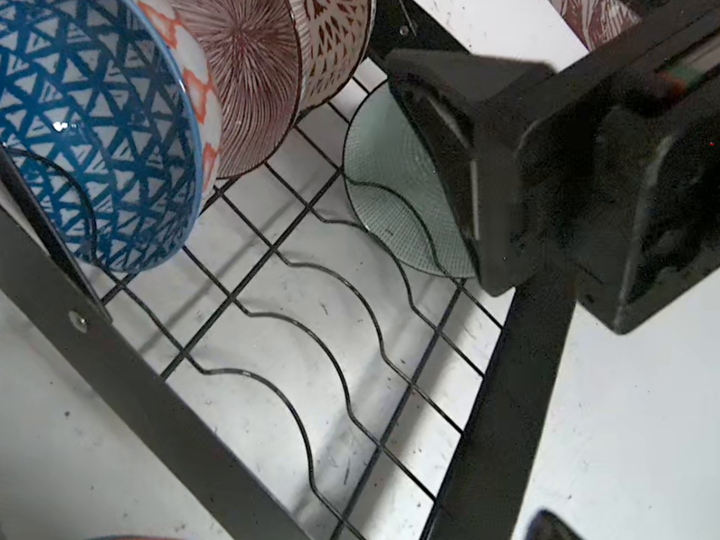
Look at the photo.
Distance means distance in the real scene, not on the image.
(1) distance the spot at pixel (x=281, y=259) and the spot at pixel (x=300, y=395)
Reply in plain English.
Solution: The spot at pixel (x=300, y=395) lies at a distance from the spot at pixel (x=281, y=259) of about 0.07 m.
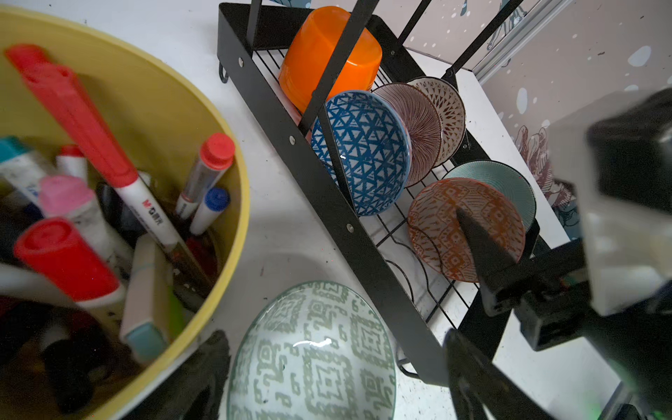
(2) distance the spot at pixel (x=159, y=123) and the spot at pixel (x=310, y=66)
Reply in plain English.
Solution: The spot at pixel (x=310, y=66) lies at a distance from the spot at pixel (x=159, y=123) of about 0.19 m.
